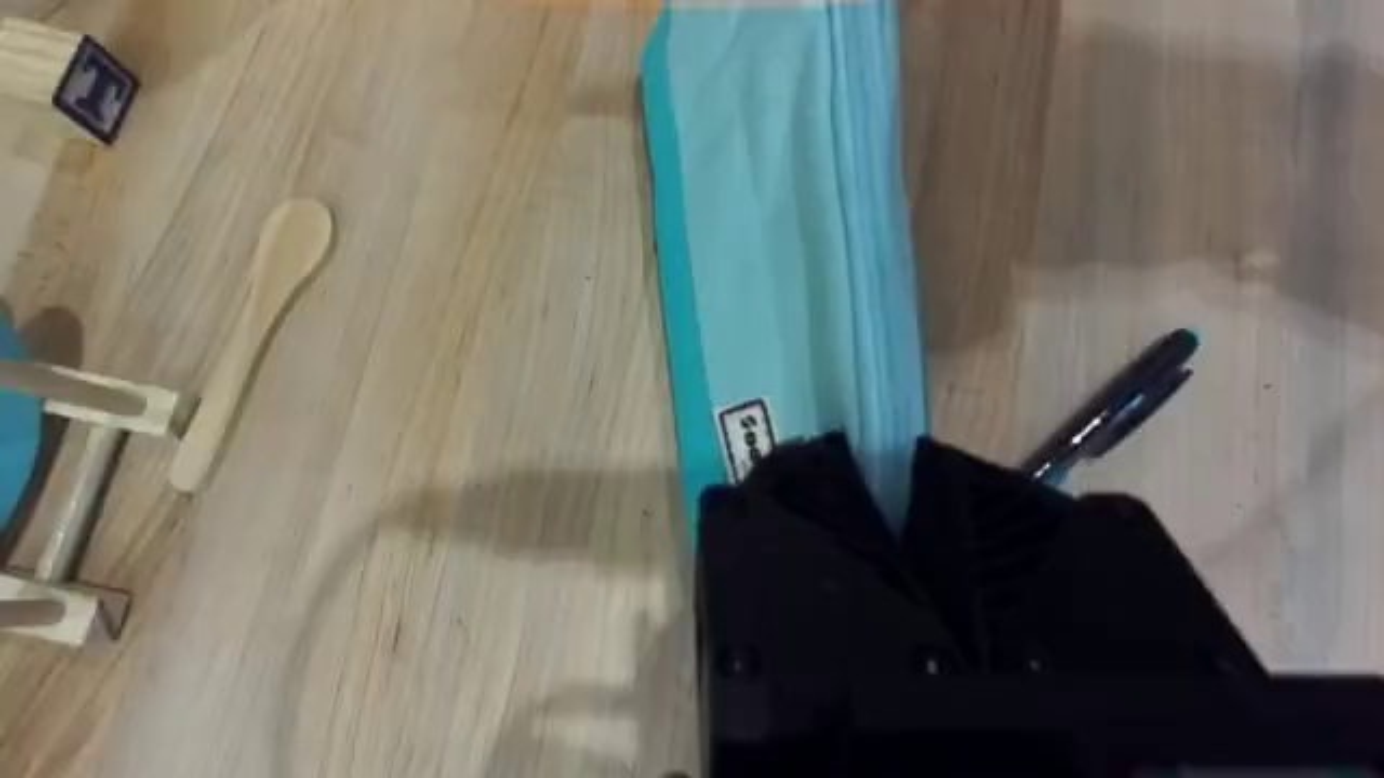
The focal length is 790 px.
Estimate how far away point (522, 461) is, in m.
0.272
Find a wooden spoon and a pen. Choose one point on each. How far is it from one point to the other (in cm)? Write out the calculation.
Wooden spoon: pixel (295, 236), depth ~ 28.6 cm
Pen: pixel (1140, 387), depth ~ 27.0 cm
Difference across the image ~ 30.3 cm
Depth difference = 28.6 - 27.0 = 1.6 cm
Total distance = sqrt(difference across the image**2 + depth difference**2) = sqrt(30.3**2 + 1.6**2) = 30.3 cm
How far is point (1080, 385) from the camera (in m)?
0.278
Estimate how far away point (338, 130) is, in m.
0.300
